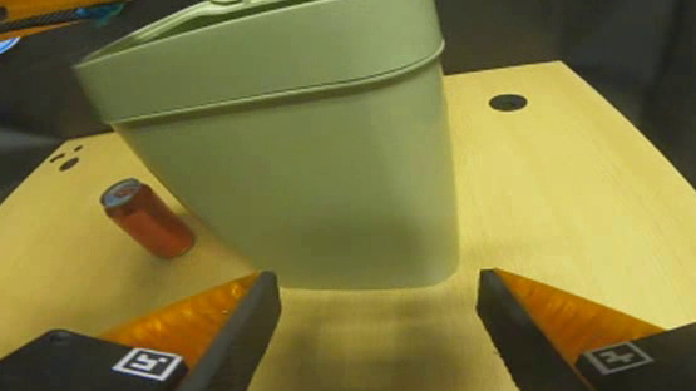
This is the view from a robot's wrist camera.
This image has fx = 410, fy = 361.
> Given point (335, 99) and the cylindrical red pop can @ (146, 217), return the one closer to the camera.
point (335, 99)
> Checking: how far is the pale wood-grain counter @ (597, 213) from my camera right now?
0.362 m
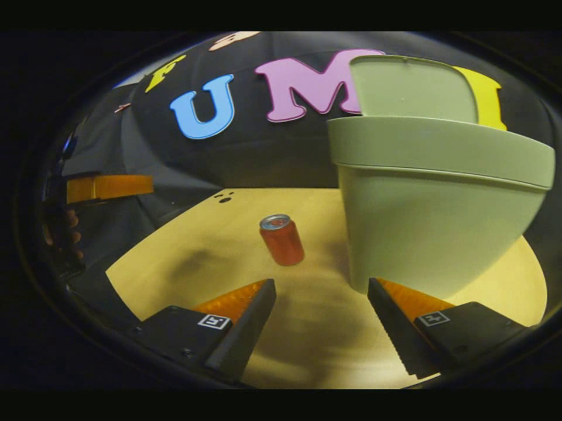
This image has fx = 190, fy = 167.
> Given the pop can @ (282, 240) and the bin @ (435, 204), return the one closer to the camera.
the bin
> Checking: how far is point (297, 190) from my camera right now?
0.710 m
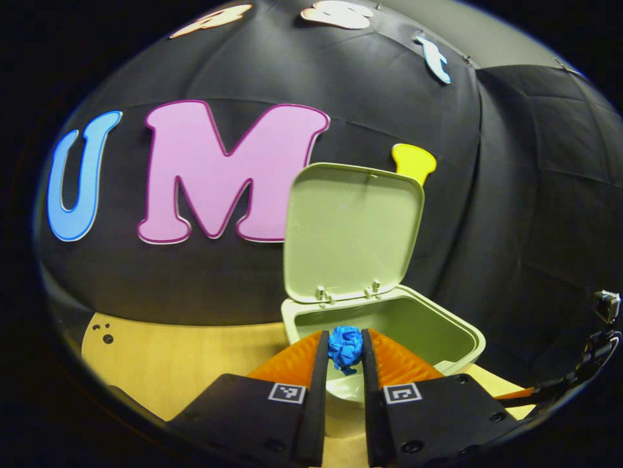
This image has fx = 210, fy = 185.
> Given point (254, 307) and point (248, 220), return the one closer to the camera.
point (248, 220)
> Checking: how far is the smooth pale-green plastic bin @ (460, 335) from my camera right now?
0.183 m
